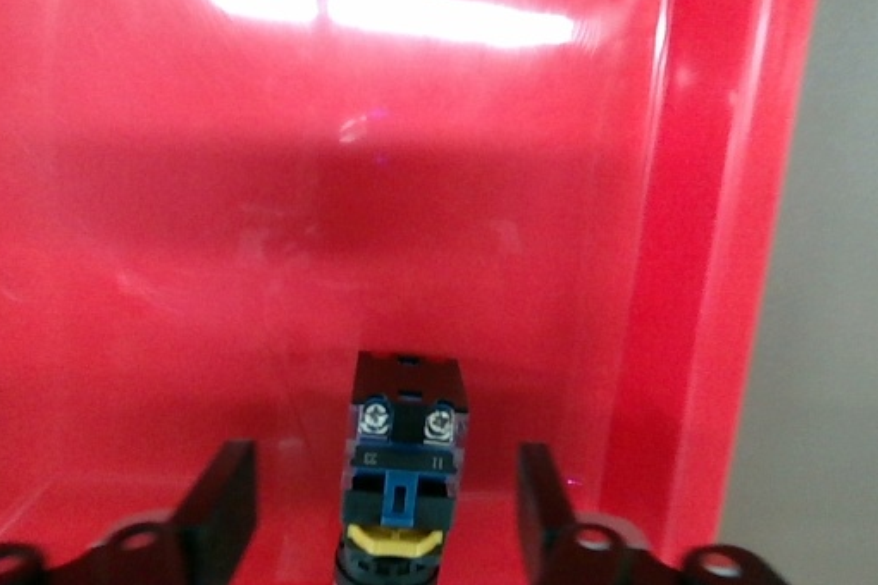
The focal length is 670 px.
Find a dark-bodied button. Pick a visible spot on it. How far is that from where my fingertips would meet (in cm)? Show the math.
Where the fingertips would meet: at (385, 472), depth ≈ 16.4 cm
Dark-bodied button: at (407, 465), depth ≈ 16.1 cm
Forward = object depth − fingertip depth = 16.1 − 16.4 = -0.3 cm
Right of the fingertips ≈ 0.6 cm
Down from the fingertips ≈ -0.3 cm
Total distance = √(forward² + right² + down²) = √((-0.3)² + 0.6² + (-0.3)²) = 0.7 cm
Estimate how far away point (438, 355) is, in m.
0.195
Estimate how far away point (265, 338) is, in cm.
19.1
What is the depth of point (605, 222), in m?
0.191
